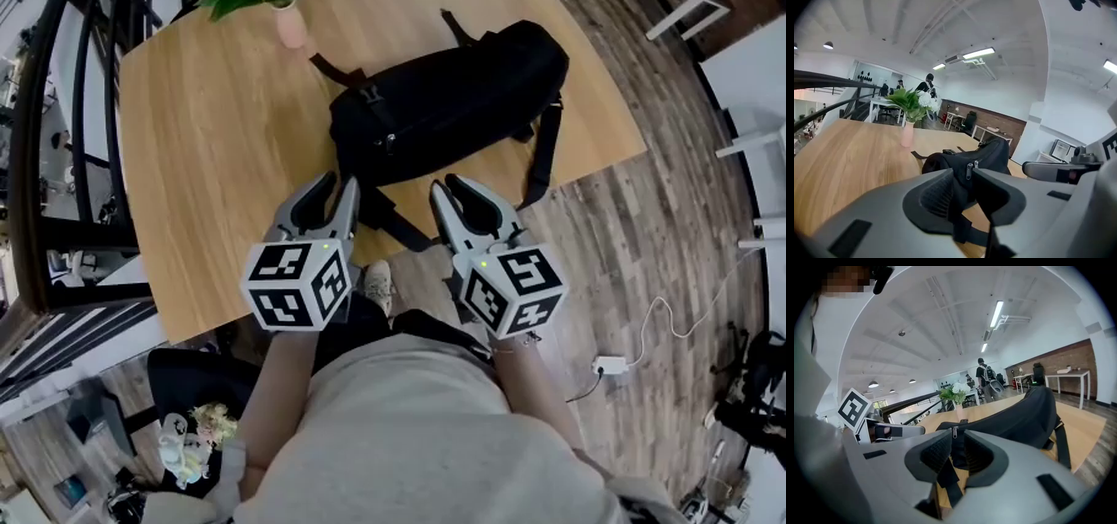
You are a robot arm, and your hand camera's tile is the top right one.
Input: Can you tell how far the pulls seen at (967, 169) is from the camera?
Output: Roughly 16.1 centimetres.
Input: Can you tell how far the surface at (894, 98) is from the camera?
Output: Roughly 29.2 centimetres.
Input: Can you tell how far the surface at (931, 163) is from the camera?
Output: Roughly 19.4 centimetres.
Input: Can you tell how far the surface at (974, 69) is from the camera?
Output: Roughly 353.7 centimetres.
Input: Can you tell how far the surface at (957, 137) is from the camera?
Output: Roughly 80.3 centimetres.
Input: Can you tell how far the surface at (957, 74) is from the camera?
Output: Roughly 465.9 centimetres.
